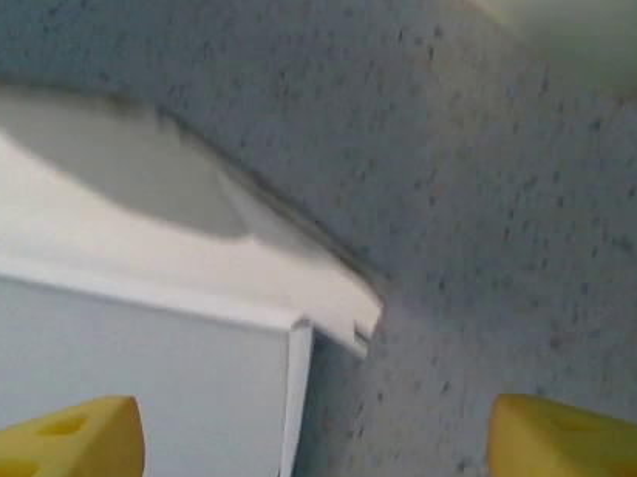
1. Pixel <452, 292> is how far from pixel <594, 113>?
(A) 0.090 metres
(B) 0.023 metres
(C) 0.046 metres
A
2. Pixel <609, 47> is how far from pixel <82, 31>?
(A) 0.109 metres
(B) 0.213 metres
B
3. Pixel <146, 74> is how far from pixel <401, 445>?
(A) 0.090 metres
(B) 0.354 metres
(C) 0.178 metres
C
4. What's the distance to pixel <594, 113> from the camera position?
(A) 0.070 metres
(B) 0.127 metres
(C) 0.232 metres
C
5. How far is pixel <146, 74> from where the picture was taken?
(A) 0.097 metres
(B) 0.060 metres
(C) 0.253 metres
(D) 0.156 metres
C
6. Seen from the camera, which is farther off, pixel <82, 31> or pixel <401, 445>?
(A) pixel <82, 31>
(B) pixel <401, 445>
A
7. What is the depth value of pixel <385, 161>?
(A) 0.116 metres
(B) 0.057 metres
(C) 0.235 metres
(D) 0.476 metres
C
